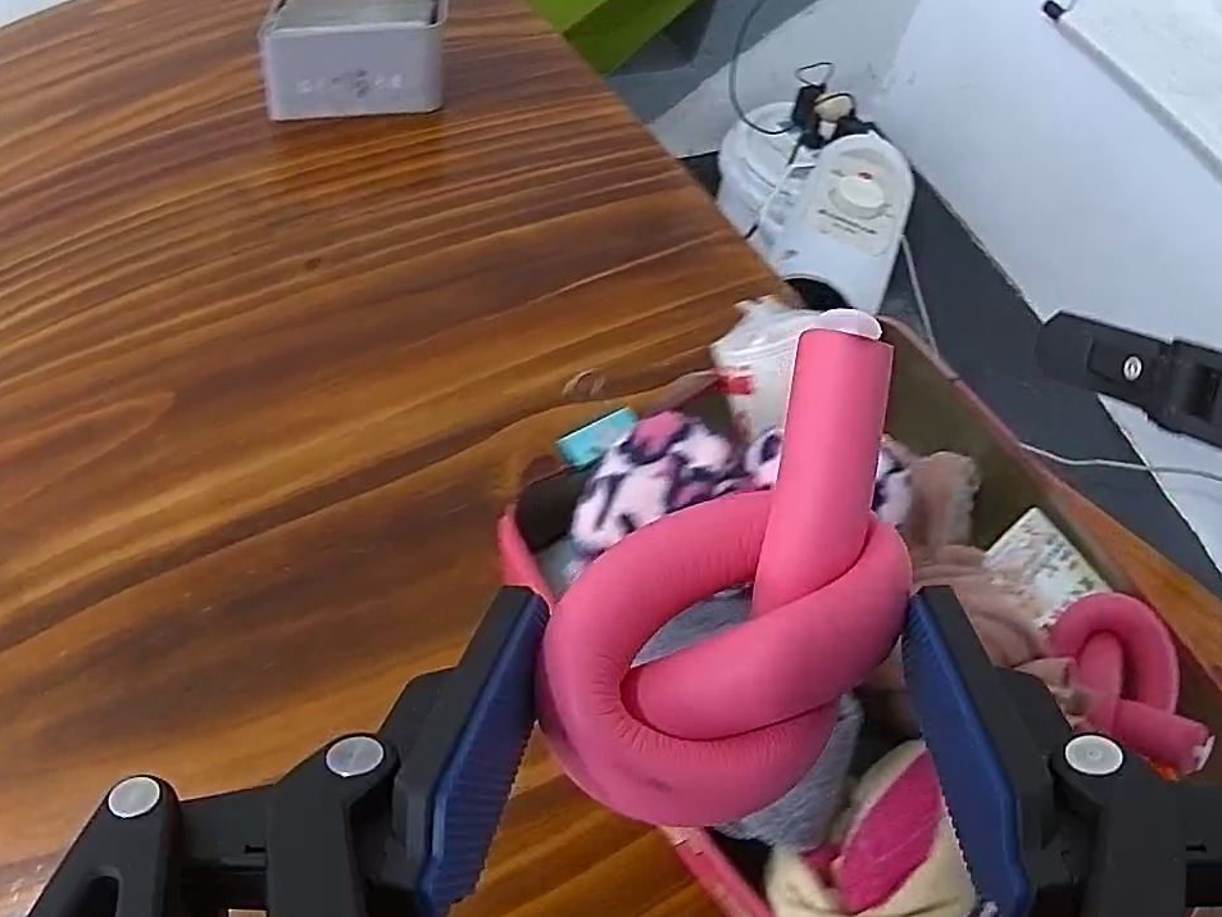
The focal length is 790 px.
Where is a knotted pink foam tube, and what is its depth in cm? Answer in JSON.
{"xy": [711, 731], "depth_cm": 10.5}
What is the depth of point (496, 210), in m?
0.38
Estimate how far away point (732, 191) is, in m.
1.23
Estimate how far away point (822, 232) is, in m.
0.58
